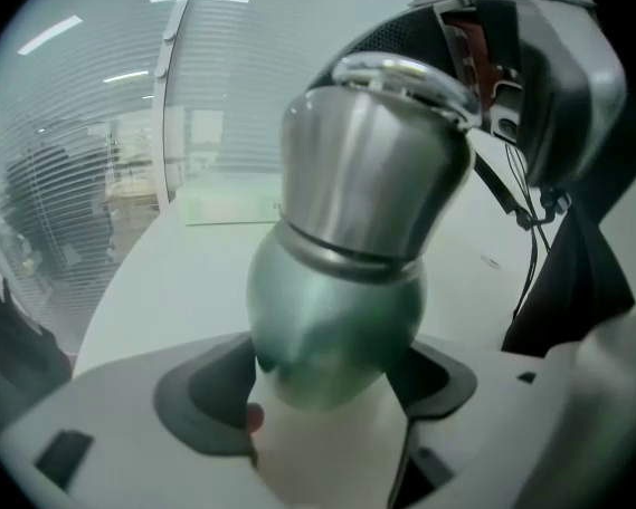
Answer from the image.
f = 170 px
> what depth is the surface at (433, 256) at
about 30.7 cm
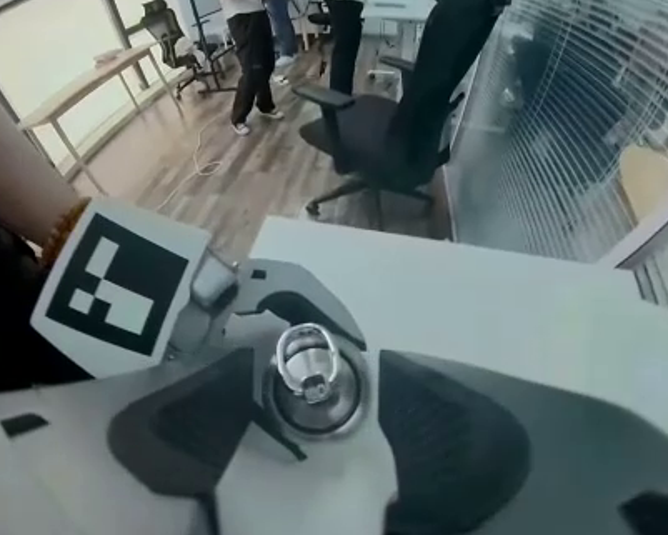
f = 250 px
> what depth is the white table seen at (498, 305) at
about 27.5 cm
